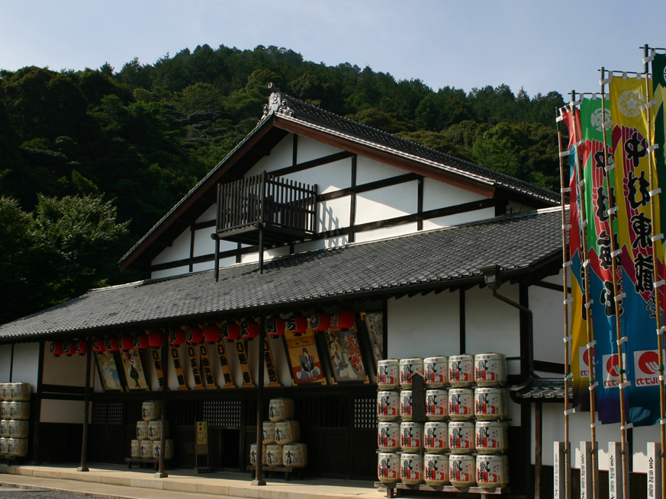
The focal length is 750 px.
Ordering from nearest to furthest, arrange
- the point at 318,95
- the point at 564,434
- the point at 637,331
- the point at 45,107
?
the point at 637,331 → the point at 564,434 → the point at 45,107 → the point at 318,95

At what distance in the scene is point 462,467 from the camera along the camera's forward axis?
1047 cm

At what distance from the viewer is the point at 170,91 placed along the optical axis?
7649 centimetres

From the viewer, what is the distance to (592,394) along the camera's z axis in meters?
7.84

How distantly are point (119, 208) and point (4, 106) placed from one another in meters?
8.50

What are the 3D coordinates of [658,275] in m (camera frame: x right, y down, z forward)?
(3.41, 0.27, 7.68)

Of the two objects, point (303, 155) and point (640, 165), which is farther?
point (303, 155)

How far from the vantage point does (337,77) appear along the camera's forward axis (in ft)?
251

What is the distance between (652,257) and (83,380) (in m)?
15.9

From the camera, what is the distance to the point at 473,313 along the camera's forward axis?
11.5 metres

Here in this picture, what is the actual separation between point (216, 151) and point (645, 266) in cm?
4639

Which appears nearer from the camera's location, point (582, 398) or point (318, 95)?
point (582, 398)

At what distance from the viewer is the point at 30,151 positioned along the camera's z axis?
42.4 metres

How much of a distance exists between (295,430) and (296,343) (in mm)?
1682

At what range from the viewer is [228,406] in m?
16.2

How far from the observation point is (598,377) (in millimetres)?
8004

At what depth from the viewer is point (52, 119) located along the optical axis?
47064 millimetres

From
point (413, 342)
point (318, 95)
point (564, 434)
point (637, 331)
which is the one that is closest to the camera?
point (637, 331)

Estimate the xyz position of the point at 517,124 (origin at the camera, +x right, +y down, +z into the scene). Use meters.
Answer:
(14.90, -10.08, 59.97)

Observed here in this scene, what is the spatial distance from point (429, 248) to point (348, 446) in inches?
156

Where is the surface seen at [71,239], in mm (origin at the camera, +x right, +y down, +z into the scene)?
(-10813, -399, 31292)

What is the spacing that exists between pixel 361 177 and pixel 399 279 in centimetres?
517

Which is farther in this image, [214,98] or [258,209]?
[214,98]
